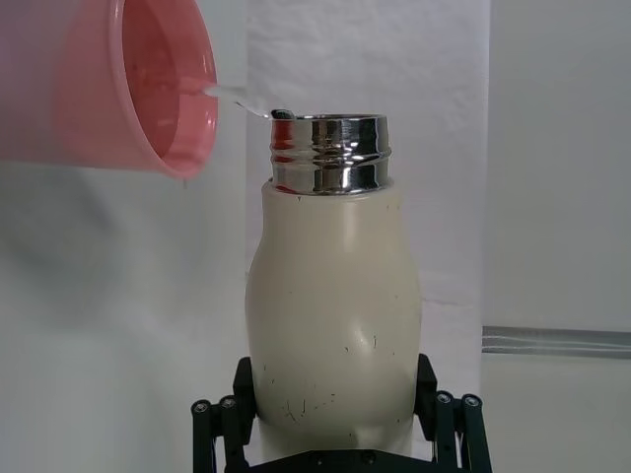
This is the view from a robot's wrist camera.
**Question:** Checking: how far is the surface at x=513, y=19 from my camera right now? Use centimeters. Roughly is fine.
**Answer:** 66

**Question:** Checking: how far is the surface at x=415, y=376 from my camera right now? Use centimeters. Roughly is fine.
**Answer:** 15

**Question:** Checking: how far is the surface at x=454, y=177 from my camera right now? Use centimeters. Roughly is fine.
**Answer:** 51

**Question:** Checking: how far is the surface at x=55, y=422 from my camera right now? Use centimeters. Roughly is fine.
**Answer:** 18

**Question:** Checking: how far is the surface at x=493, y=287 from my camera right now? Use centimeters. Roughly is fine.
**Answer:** 70

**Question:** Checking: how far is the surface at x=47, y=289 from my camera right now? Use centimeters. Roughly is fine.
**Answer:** 17

